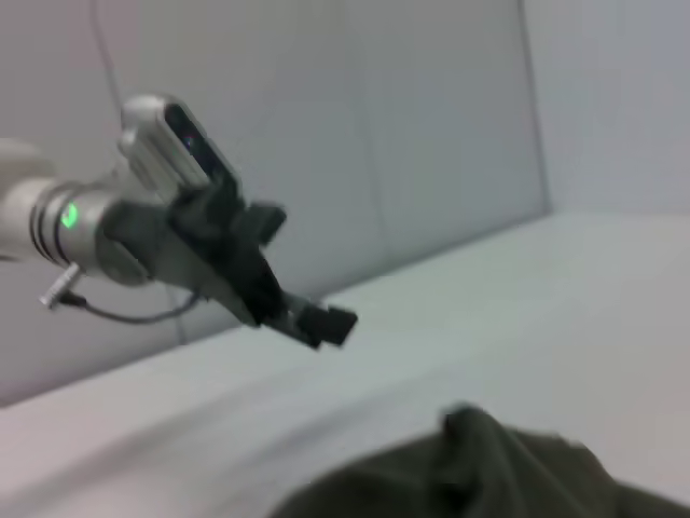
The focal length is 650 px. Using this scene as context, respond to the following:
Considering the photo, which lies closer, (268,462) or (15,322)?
(268,462)

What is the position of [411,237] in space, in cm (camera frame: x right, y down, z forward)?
(11.0, -4.2, 118.6)

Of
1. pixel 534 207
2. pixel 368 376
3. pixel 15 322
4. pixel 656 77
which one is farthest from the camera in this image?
pixel 534 207

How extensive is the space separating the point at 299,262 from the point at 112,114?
356 mm

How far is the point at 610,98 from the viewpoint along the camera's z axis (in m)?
1.17

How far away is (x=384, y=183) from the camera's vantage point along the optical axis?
1144mm

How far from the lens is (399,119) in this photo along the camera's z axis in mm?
1148

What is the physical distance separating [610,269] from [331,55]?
1.784ft

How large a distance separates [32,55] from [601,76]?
912 mm

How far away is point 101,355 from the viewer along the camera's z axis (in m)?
0.91

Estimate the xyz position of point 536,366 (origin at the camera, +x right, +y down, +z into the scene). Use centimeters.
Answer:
(17.8, 10.2, 63.1)

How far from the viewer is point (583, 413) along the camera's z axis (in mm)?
524

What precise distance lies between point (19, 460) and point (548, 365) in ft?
1.73

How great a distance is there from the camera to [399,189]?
1.16 meters

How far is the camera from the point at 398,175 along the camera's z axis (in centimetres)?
115.9

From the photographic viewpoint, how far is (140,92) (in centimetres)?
91.2

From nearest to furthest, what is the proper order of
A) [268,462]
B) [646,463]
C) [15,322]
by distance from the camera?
1. [646,463]
2. [268,462]
3. [15,322]

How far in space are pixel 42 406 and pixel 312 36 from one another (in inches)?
26.12

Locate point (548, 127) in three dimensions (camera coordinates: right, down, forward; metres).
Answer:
(0.388, -0.262, 1.294)

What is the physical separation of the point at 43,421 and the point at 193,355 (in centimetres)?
19.9

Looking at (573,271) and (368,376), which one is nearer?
(368,376)

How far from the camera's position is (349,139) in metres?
1.10

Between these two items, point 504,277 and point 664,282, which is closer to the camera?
point 664,282
